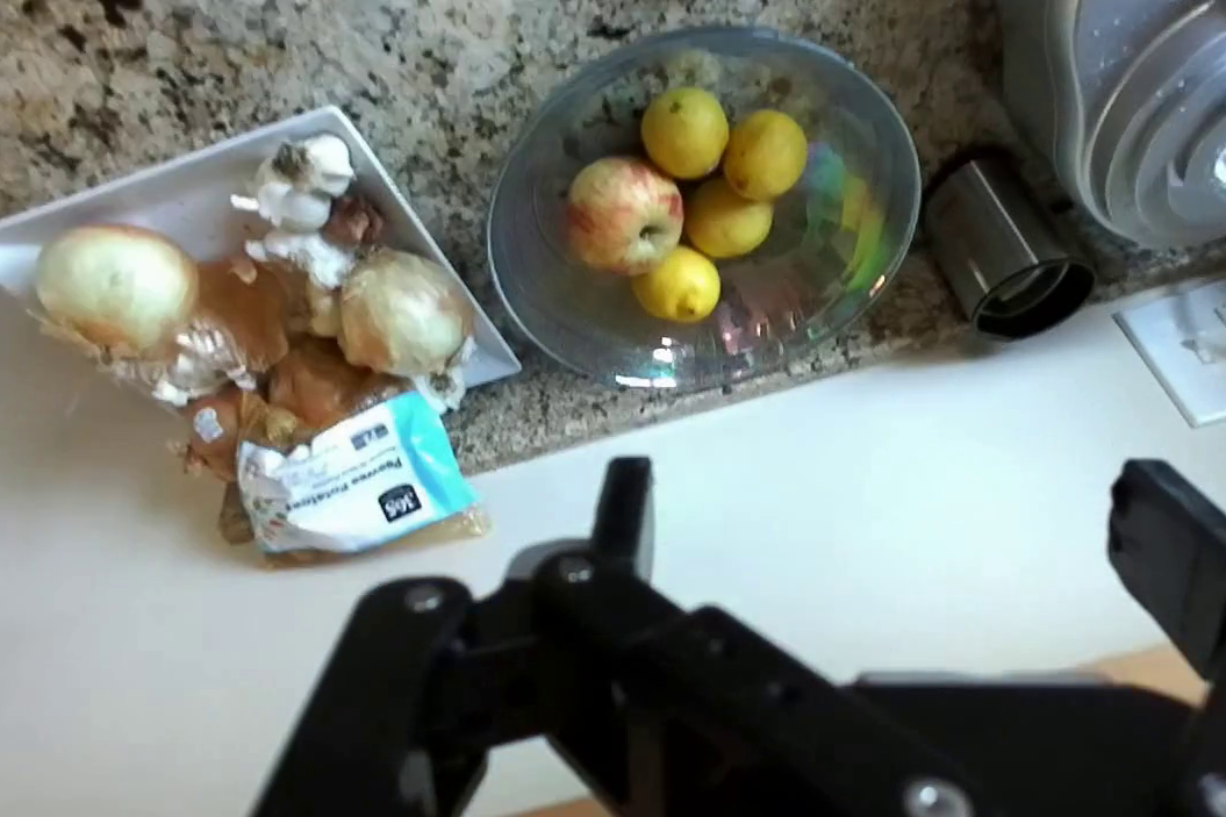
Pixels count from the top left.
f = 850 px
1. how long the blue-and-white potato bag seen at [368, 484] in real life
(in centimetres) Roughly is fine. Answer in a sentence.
In real life, the blue-and-white potato bag seen at [368, 484] is about 15cm long.
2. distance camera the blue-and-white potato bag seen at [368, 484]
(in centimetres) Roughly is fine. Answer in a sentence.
Relative to the camera, the blue-and-white potato bag seen at [368, 484] sits at a depth of 64cm.
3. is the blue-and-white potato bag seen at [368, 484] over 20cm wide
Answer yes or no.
No.
